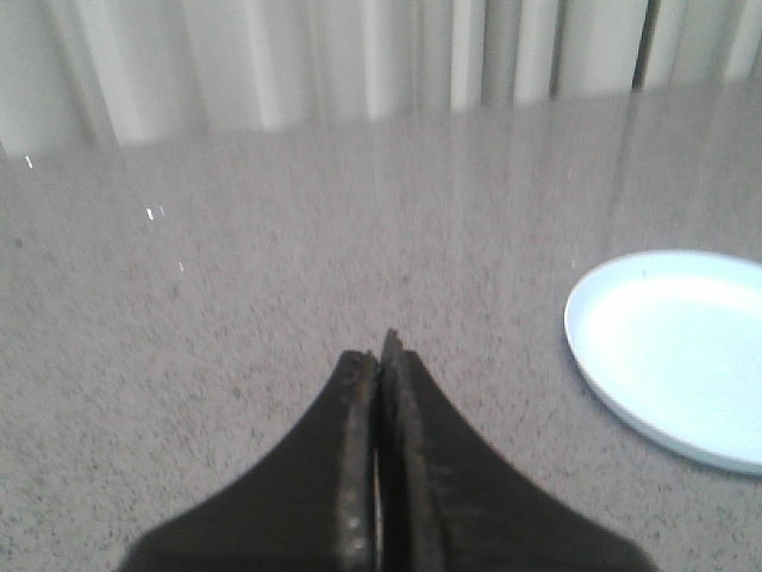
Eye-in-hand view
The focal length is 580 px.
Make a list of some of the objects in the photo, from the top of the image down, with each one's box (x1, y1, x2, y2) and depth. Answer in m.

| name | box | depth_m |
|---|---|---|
| white curtain | [0, 0, 762, 155] | 0.685 |
| white plate | [564, 250, 762, 474] | 0.386 |

